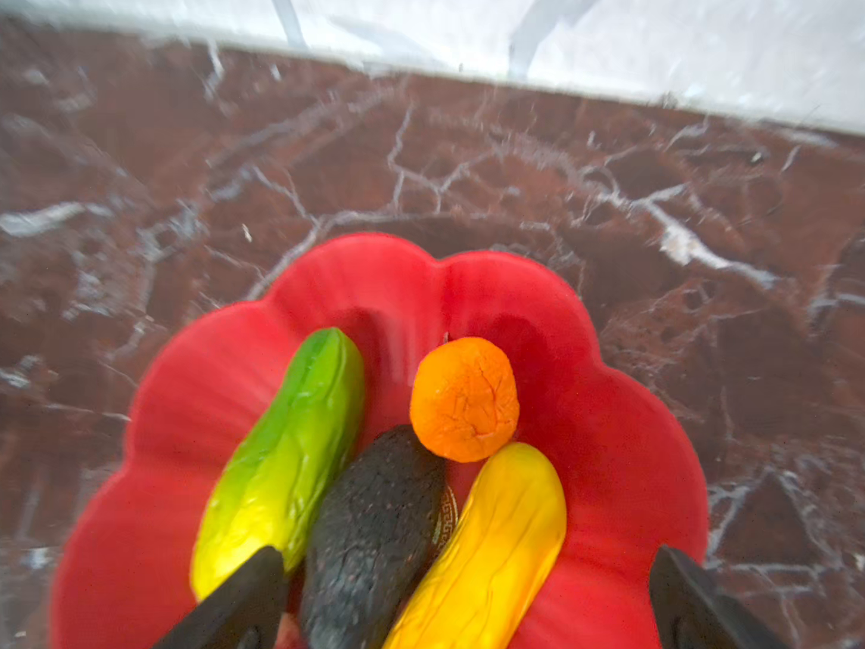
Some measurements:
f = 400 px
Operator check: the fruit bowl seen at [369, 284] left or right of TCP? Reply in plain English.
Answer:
Easy: left.
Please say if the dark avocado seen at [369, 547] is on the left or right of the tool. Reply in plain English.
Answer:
I'm going with left.
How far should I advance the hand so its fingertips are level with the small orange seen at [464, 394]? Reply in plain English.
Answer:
I'd say 0.074 m.
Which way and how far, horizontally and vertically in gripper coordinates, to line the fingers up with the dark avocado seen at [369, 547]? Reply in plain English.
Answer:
Shift 0.035 m to the left and 0.053 m down.
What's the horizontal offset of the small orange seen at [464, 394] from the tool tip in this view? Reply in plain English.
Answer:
My estimate is 0.002 m to the right.
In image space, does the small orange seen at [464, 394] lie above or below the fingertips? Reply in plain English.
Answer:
In the shot, the small orange seen at [464, 394] is above the fingertips.
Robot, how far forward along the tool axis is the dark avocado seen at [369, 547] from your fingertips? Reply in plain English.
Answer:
The dark avocado seen at [369, 547]: 0.045 m.
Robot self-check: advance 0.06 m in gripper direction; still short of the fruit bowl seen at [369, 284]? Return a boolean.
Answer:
True
